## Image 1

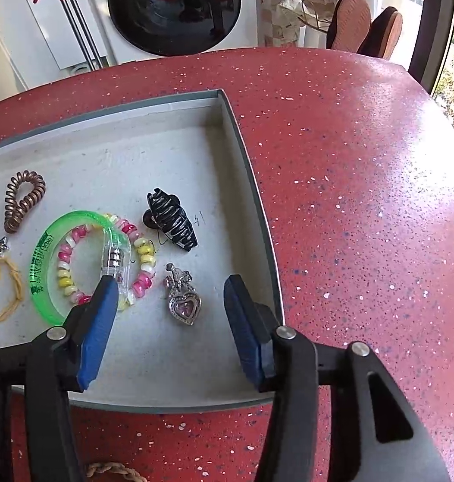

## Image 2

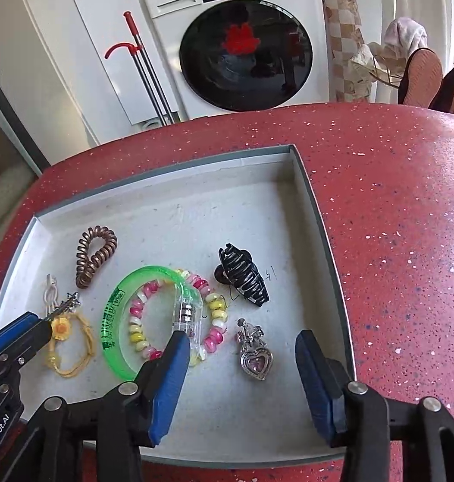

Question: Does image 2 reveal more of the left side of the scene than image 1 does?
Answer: yes

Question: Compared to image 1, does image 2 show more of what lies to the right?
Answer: no

